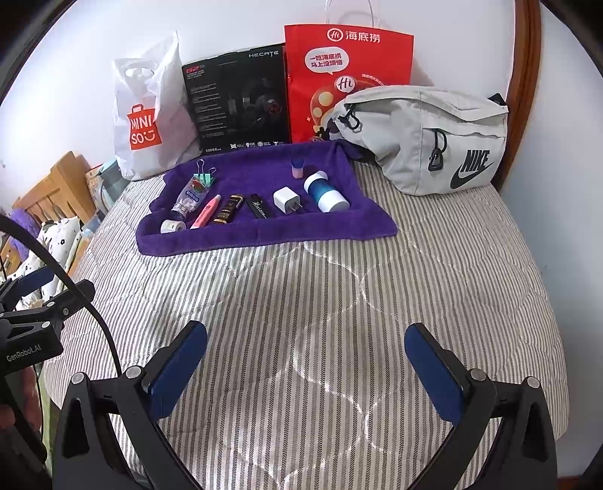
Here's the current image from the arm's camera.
Operator: Between the point at x=274, y=128 and the grey waist bag @ x=426, y=136, which is further from where the shot was taken?
Robot: point at x=274, y=128
Operator: Which sits further from the lens, the point at x=375, y=205 or the point at x=357, y=338?
Robot: point at x=375, y=205
Operator: Is the point at x=140, y=211 nearer than 200 millimeters to the camera or not? Yes or no?
Robot: No.
Operator: Between the point at x=328, y=150 and the grey waist bag @ x=426, y=136, how far is it? I need it in mm.
Robot: 188
Operator: How far is the point at x=317, y=356 from the point at x=494, y=312? I need it in mm.
Robot: 238
Operator: Work out whether the point at x=328, y=150 or the point at x=494, y=312 is the more distant one.
Robot: point at x=328, y=150
